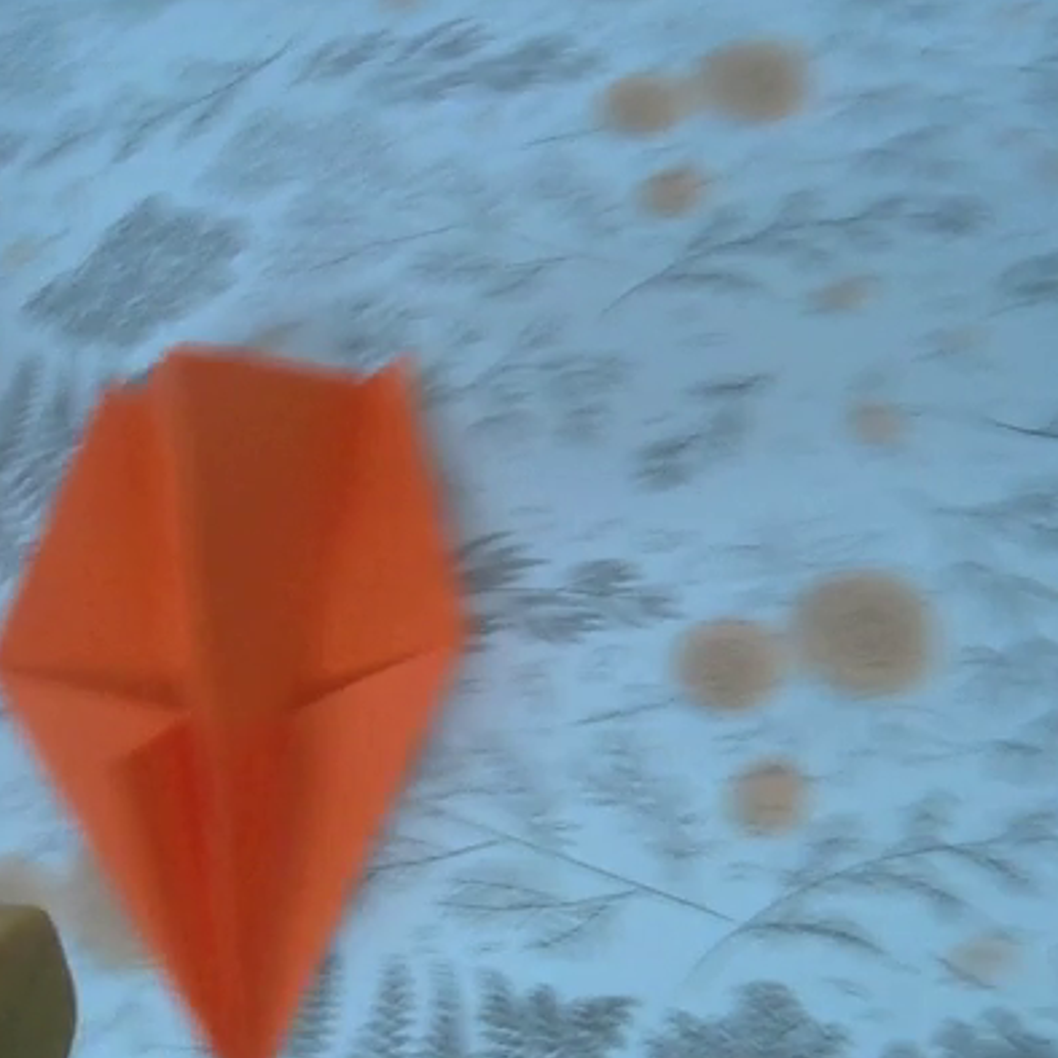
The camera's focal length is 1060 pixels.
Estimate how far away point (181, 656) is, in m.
0.301
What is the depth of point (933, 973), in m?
0.275
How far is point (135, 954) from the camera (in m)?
0.286
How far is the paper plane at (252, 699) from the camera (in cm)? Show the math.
Physical span: about 12.2 cm
Endpoints: (16, 595), (409, 768)
Span in pixels = sqrt((409 - 16)^2 + (768 - 595)^2) = 429 px
Depth = focal length * physical span / span in pixels = 1060 * 12.2 / 429 = 30.1 cm
